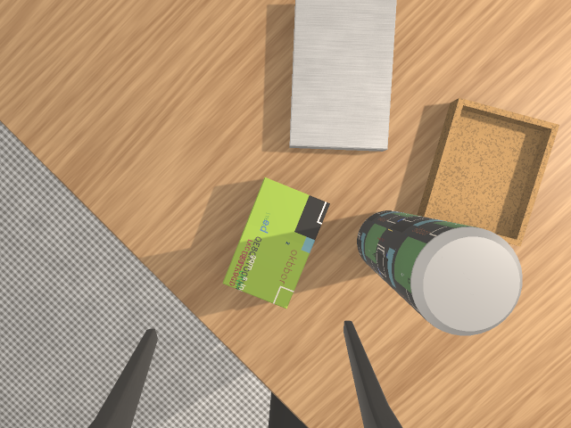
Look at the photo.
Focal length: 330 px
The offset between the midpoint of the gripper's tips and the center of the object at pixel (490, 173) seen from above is 7.4 inches.
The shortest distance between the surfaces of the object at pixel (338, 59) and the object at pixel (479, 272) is 2.0 inches.
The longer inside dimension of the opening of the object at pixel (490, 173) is 3.6 inches.
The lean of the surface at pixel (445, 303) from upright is 90°.
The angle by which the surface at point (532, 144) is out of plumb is 89°.
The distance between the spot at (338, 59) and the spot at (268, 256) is 6.6 inches.
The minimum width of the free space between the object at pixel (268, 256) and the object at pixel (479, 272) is 1.4 inches.
